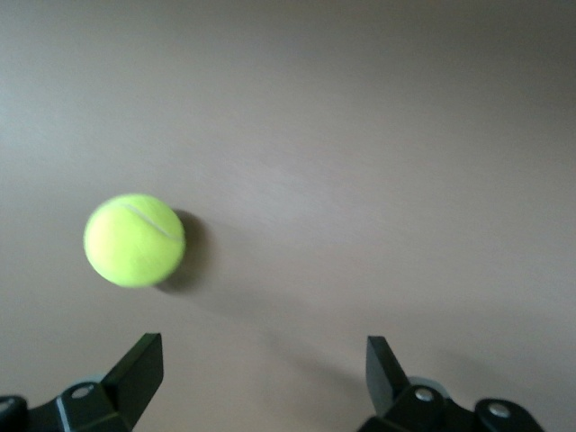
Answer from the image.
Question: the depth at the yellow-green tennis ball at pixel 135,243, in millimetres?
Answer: 226 millimetres from the camera.

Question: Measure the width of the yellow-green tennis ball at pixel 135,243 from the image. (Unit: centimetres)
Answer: It's about 7 centimetres across.

